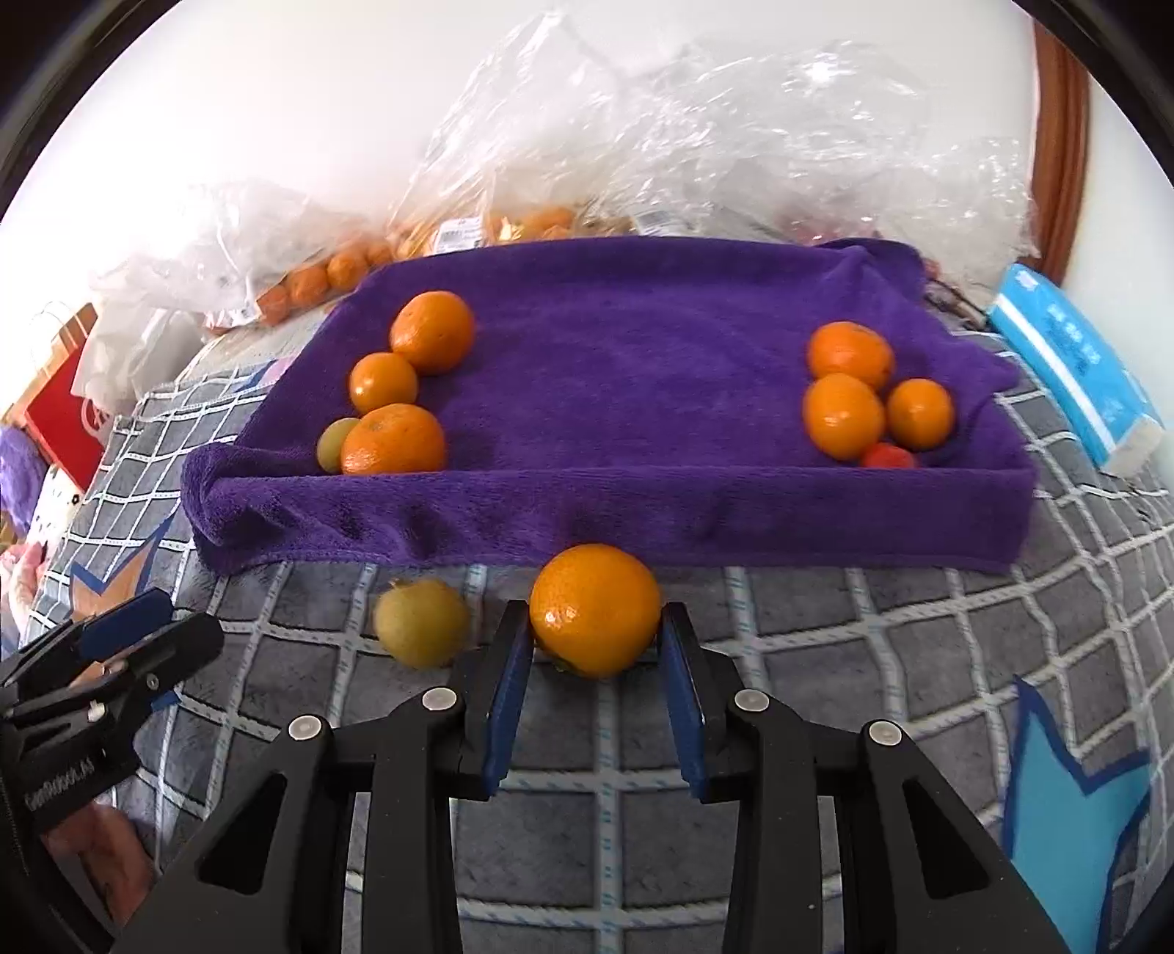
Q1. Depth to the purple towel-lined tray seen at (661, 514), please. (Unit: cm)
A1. That's 12.4 centimeters.

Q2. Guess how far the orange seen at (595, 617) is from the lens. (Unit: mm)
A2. Somewhere near 102 millimeters.

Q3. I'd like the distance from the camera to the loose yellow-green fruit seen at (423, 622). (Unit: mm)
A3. The depth is 112 millimeters.

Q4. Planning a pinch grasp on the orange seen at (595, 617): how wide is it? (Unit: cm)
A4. I'd put it at 3.2 centimeters.

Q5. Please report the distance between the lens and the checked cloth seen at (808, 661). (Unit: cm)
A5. Close to 11.6 centimeters.

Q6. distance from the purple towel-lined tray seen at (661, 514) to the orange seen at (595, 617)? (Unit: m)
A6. Somewhere around 0.036 meters.

